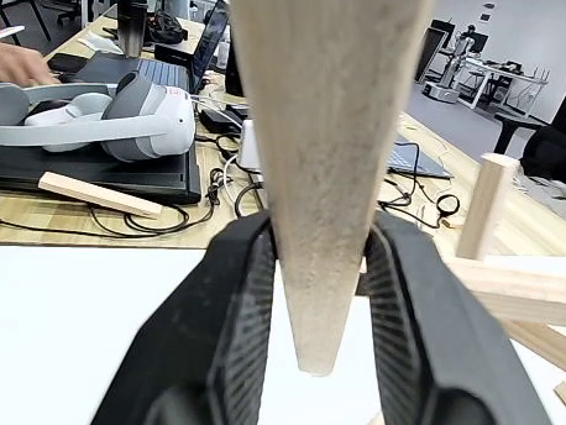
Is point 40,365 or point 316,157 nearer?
point 316,157

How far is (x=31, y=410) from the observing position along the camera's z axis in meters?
0.299

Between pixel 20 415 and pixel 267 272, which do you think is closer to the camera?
pixel 267 272

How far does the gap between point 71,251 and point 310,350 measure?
39.9 cm

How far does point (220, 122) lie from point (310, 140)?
31.69 inches

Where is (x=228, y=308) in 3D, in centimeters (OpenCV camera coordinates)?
(-0.9, 1.6, 6.4)

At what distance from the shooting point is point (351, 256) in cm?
8.5

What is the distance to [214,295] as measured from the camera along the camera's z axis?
6.7 cm

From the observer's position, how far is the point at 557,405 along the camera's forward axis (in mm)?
373

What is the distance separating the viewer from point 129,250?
0.468 meters

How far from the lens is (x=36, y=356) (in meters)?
0.337

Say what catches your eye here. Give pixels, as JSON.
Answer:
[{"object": "headset", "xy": [78, 121]}]

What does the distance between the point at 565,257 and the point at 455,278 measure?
2.625 ft

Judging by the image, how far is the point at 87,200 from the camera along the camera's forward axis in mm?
509

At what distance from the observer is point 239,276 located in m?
0.071

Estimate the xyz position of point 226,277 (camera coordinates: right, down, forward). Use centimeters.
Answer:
(-1.0, 1.2, 7.1)

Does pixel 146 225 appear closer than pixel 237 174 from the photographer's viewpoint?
Yes

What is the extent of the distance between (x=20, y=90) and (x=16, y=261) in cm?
33.6
